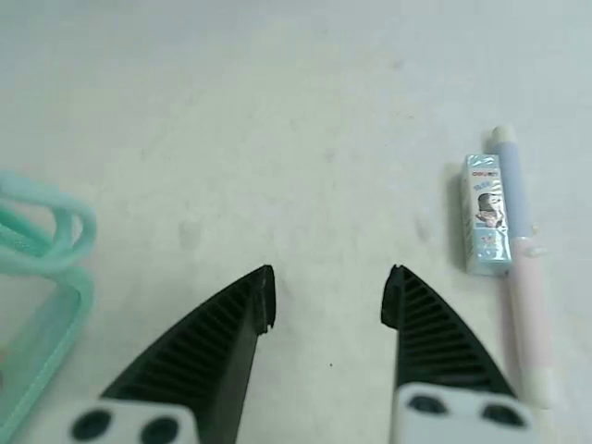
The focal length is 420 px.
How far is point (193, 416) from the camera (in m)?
0.078
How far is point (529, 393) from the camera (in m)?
0.169
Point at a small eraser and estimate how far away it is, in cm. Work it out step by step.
Location: (482, 189)
Edges: (480, 154), (489, 274)
Size in the image = sqrt((489 - 480)^2 + (274 - 154)^2) = 120 px
Physical size: about 6.1 cm
Distance = focal length * physical size / size in the image = 420 * 6.1 / 120 = 21.4 cm
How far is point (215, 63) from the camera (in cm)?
29.8
